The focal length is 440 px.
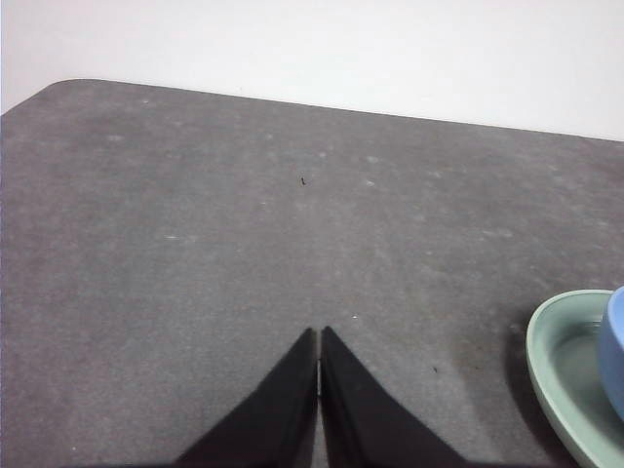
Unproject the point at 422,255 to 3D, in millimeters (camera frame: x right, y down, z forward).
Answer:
(91, 19, 389)

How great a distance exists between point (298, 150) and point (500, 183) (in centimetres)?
25.3

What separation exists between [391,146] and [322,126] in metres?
0.10

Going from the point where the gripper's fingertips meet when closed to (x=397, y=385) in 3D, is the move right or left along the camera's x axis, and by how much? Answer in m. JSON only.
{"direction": "right", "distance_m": 0.046}

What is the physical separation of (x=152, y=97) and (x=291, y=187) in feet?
0.99

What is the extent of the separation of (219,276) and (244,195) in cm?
12.6

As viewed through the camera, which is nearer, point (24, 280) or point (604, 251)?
point (24, 280)

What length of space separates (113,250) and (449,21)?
0.57m

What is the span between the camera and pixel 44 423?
216 millimetres

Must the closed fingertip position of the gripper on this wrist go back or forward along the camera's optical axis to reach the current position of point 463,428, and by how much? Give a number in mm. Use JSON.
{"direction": "forward", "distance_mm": 124}

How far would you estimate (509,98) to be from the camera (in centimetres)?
72.5

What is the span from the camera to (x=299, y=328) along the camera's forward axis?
0.29 meters

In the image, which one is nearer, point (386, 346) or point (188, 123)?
point (386, 346)

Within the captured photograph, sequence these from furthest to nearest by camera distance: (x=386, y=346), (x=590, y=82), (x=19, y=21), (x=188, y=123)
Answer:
(x=590, y=82)
(x=19, y=21)
(x=188, y=123)
(x=386, y=346)

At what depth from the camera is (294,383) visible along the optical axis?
9.0cm

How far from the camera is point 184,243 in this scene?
1.161 feet

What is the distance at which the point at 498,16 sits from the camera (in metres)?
0.65

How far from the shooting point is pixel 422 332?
0.31 metres

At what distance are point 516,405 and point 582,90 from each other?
651mm

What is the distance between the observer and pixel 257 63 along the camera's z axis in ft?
2.17

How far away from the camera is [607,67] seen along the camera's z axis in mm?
708

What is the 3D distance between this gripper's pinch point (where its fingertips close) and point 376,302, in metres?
0.21

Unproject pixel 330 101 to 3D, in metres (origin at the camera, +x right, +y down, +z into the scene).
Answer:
(0.017, -0.211, 0.703)

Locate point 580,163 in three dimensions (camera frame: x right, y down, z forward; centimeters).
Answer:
(38.6, -10.6, 65.8)

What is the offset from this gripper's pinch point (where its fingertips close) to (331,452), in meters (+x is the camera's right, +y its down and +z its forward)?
(0.002, 0.025, -0.012)

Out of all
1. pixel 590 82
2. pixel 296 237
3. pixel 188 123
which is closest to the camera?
pixel 296 237

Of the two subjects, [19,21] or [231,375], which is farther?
[19,21]
